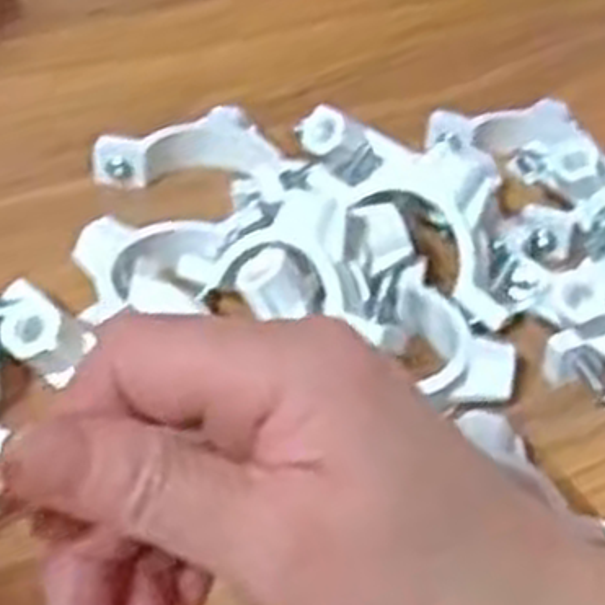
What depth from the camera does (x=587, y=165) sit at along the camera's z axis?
1.524 ft

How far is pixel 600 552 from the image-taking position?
255 millimetres

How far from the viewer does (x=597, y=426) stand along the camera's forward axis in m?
0.420

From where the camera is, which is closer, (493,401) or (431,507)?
(431,507)

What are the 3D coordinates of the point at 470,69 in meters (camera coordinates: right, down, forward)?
(0.084, -0.116, 0.626)

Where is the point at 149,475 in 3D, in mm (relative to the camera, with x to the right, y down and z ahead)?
(-27, 30, 234)

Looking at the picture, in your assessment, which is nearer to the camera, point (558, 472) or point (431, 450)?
point (431, 450)

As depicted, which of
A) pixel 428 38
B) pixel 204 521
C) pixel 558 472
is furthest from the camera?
pixel 428 38

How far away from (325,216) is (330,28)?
0.764 feet

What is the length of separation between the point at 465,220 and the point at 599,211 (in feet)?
0.184

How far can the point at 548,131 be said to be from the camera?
0.527 meters

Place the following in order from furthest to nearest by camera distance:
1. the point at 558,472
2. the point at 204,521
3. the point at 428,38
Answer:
the point at 428,38
the point at 558,472
the point at 204,521

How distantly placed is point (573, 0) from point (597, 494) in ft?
1.131

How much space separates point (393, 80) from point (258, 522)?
0.406 meters

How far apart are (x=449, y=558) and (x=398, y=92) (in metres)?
0.396

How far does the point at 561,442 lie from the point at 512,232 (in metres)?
0.090

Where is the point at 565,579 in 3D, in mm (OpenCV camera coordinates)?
(50, 52, 245)

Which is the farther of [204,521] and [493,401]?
[493,401]

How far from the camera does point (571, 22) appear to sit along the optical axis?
2.139 feet

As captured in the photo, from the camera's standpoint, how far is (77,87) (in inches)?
22.56

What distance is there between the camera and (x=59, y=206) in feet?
1.643

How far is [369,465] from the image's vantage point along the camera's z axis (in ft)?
0.771

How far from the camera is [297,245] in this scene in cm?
42.3
